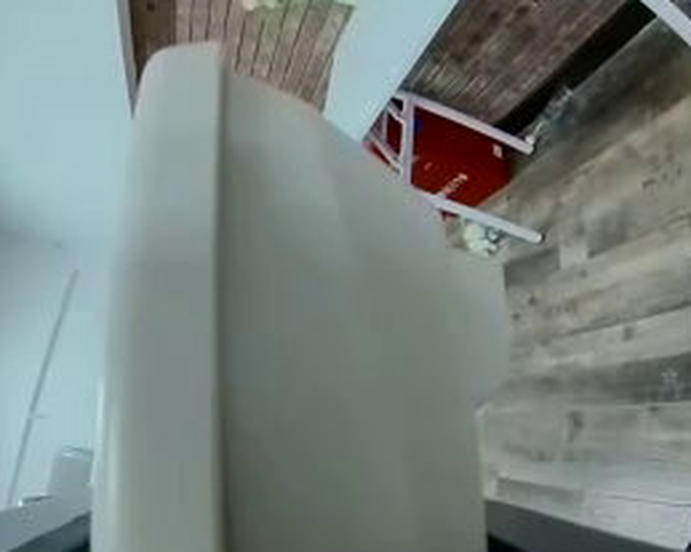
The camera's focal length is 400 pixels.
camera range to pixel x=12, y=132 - 150.9 cm
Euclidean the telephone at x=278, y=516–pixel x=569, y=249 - 129.4 cm
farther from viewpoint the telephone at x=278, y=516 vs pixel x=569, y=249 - pixel x=569, y=249
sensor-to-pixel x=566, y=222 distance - 118.1 cm
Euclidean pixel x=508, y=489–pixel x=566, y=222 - 80.6 cm
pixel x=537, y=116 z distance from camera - 135.4 cm
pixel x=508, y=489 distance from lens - 110.2 cm
